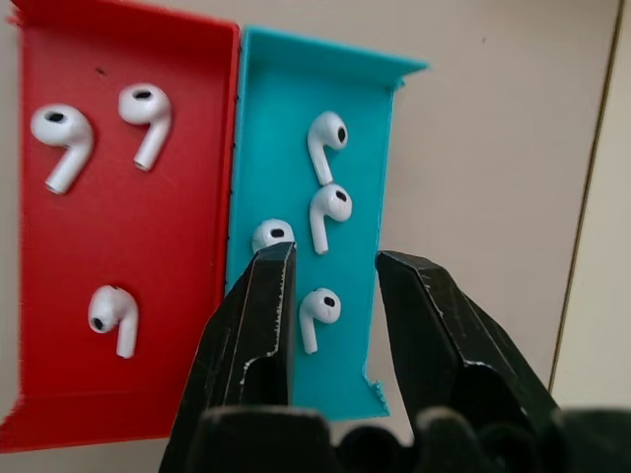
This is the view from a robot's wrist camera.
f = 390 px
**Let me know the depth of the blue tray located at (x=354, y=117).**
Its depth is about 16.7 cm.

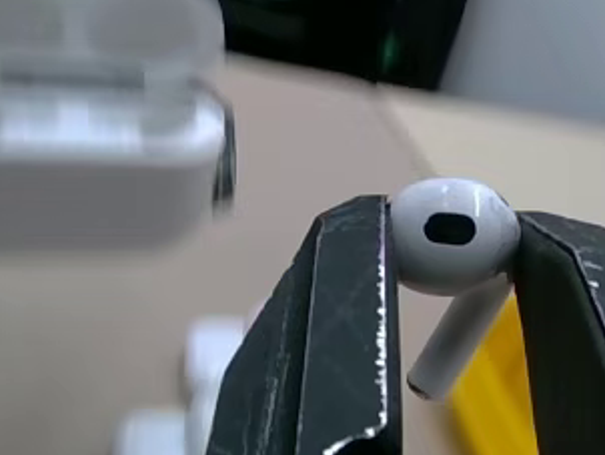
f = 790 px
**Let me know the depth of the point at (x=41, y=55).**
Its depth is about 14.1 cm.

